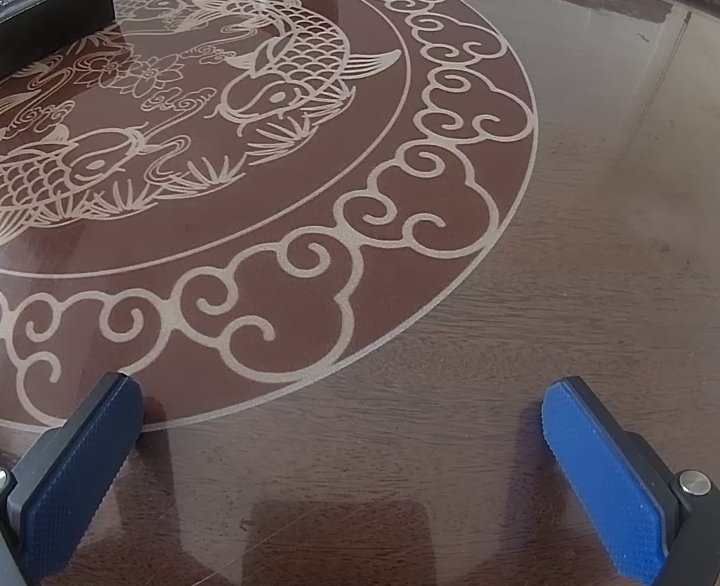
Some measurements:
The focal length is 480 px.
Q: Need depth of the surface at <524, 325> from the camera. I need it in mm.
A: Depth: 129 mm.
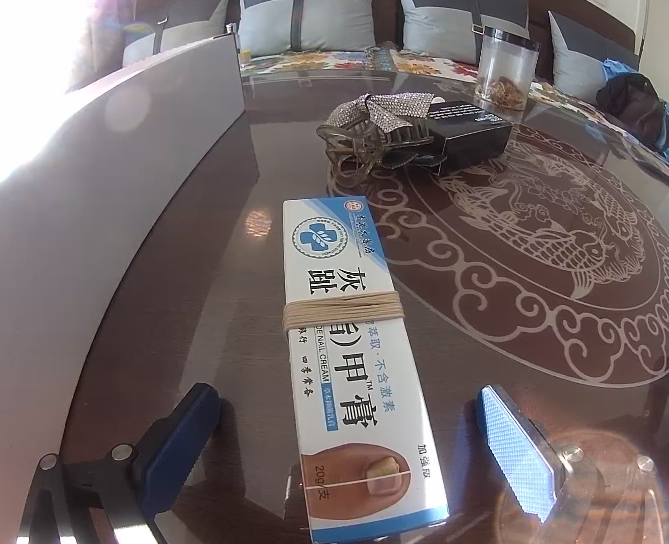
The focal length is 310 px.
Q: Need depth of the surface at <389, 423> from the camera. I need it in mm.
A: Depth: 80 mm.
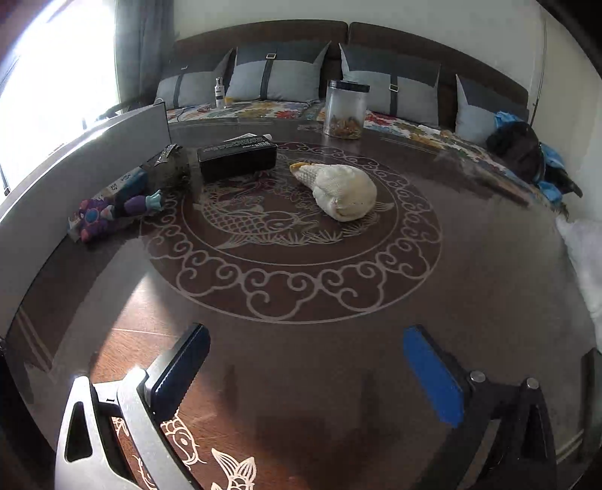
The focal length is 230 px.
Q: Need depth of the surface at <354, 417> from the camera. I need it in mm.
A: Depth: 109 mm.
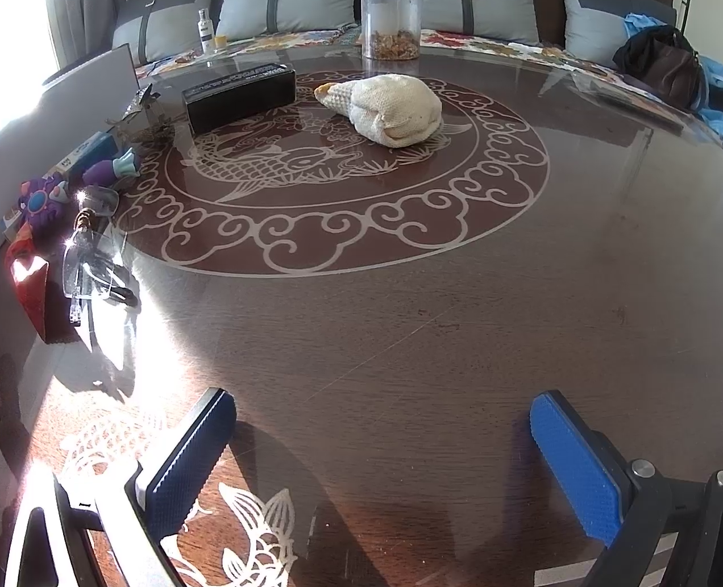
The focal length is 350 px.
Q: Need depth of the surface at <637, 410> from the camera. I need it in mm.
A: Depth: 102 mm.
